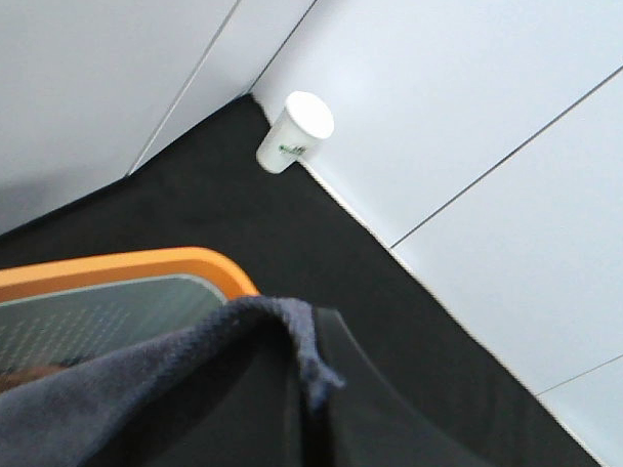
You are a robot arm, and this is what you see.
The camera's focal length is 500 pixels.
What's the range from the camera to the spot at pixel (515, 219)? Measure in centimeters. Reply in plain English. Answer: That's 87.0 centimetres.
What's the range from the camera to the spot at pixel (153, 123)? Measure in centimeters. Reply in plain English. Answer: That's 53.4 centimetres.
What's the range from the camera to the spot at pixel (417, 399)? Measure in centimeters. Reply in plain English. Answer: That's 76.2 centimetres.
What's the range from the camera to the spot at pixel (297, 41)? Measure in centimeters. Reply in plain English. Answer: That's 86.0 centimetres.
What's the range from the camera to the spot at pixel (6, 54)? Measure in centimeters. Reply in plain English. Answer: That's 28.1 centimetres.
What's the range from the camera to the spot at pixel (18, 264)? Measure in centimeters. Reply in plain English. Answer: That's 47.9 centimetres.
